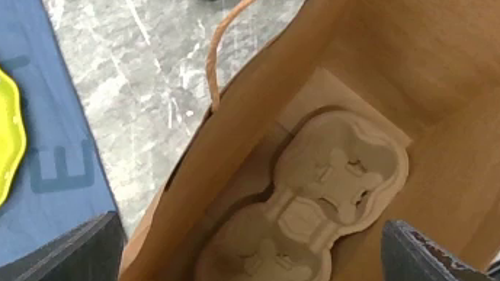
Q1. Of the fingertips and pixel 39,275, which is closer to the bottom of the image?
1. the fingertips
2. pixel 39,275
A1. 2

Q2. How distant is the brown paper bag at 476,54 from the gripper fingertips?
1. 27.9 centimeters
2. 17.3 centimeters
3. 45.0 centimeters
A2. 1

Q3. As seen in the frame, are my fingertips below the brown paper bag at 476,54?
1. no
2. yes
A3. 2

